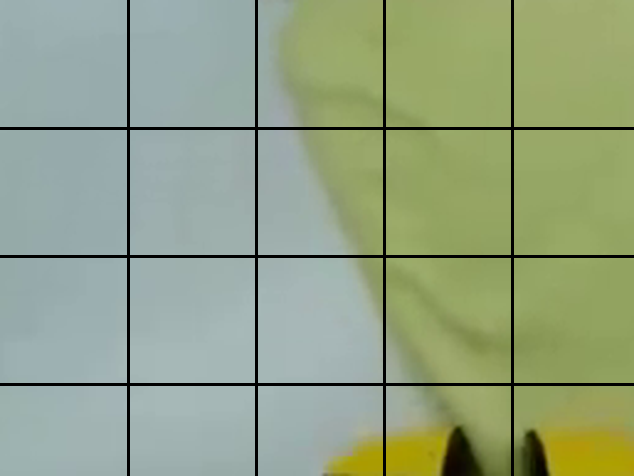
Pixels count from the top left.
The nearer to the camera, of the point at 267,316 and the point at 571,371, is the point at 571,371.
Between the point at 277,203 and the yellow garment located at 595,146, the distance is 109 mm.
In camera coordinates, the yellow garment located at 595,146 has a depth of 159 mm.
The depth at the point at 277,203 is 165 mm.
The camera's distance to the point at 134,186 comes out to 178 mm.
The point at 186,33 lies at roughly 220 mm from the camera.
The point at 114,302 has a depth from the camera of 156 mm.
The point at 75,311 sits 156 mm from the camera.
